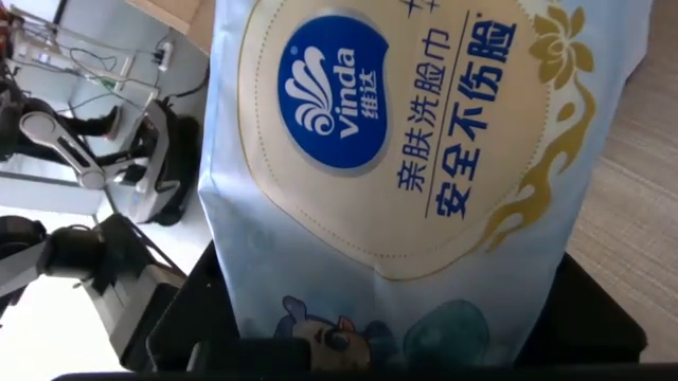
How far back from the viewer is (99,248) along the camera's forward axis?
586 mm

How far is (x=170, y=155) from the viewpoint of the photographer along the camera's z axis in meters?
1.59

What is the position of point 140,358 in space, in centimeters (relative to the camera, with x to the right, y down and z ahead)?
(-29.0, 24.7, 49.9)

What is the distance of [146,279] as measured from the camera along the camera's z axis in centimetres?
52.1

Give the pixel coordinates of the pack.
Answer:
(403, 158)

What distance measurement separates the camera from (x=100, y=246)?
1.931 feet

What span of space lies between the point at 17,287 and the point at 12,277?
21 mm

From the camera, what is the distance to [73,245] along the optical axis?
1.849 ft

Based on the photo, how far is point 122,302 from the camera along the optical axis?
1.759 feet

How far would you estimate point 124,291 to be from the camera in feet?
1.77

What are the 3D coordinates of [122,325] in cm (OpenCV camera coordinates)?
(-32.9, 20.7, 51.9)

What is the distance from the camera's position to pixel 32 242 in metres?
0.54
